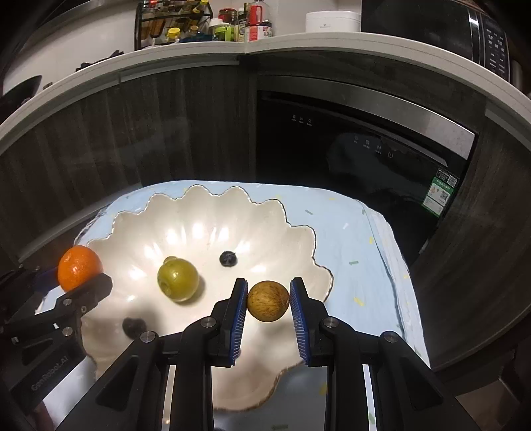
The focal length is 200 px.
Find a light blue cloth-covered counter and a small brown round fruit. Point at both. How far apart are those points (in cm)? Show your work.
Light blue cloth-covered counter: at (348, 239), depth ≈ 29.4 cm
Small brown round fruit: at (268, 300), depth ≈ 10.3 cm
Difference across the image ≈ 12.5 cm
Depth difference = 29.4 - 10.3 = 19.1 cm
Distance = sqrt(difference across the image^2 + depth difference^2) = sqrt(12.5^2 + 19.1^2) = 22.8 cm
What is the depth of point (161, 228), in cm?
26.6
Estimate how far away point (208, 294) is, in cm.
22.4
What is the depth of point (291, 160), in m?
0.56
